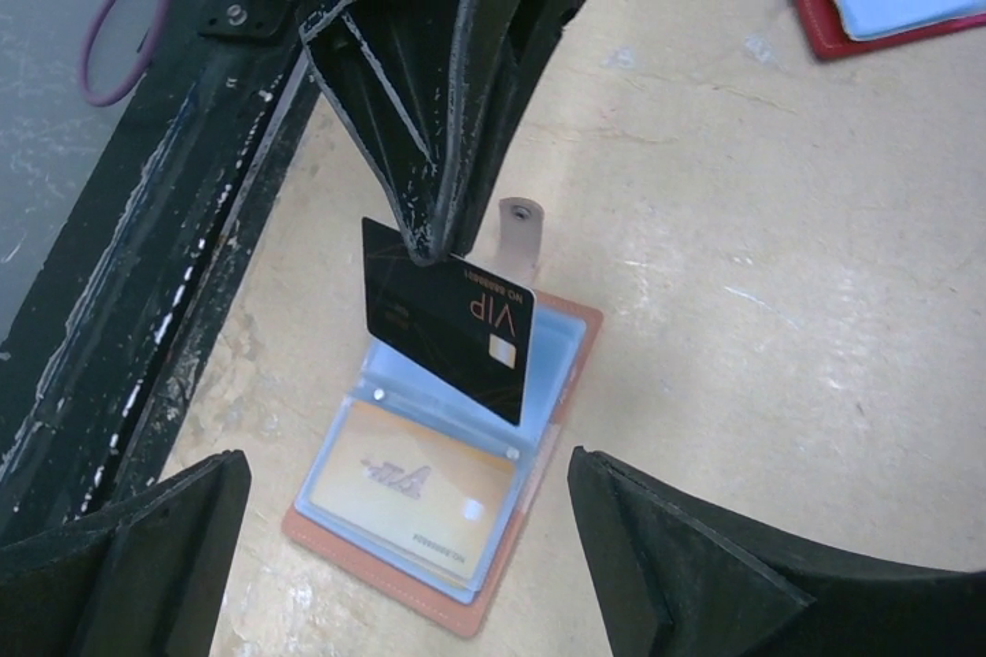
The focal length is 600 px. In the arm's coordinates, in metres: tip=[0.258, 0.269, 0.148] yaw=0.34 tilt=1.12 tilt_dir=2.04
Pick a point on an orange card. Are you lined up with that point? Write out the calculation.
Orange card: pixel (411, 500)
Where the gripper would land if lowered vertically: (481, 517)
Offset right in the image ≈ -0.032 m
Offset up in the image ≈ 0.009 m
Image right, in the arm's axes = (cos(yaw), sin(yaw)) = (cos(0.34), sin(0.34)) = (0.943, 0.333)
Image up, in the arm's axes = (-sin(yaw), cos(yaw)) = (-0.333, 0.943)
Move = offset right * image right + offset up * image up = -0.032 * (0.943, 0.333) + 0.009 * (-0.333, 0.943) = (-0.033, -0.002) m
Goal = tip + move = (0.258, 0.269) + (-0.033, -0.002) = (0.225, 0.267) m
Distance to move = sqrt((-0.033)^2 + (-0.002)^2) = 0.033 m
Lined up (within 0.02 m)? 0.033 >= 0.02, so no
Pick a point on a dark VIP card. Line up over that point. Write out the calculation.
Dark VIP card: pixel (448, 336)
Where the gripper would land if lowered vertically: (481, 517)
Offset right in the image ≈ 0.002 m
Offset up in the image ≈ 0.058 m
Image right, in the arm's axes = (cos(yaw), sin(yaw)) = (cos(0.34), sin(0.34)) = (0.943, 0.333)
Image up, in the arm's axes = (-sin(yaw), cos(yaw)) = (-0.333, 0.943)
Move = offset right * image right + offset up * image up = 0.002 * (0.943, 0.333) + 0.058 * (-0.333, 0.943) = (-0.017, 0.055) m
Goal = tip + move = (0.258, 0.269) + (-0.017, 0.055) = (0.241, 0.324) m
Distance to move = sqrt((-0.017)^2 + 0.055^2) = 0.058 m
Already lined up (within 0.02 m)? 0.058 >= 0.02, so no
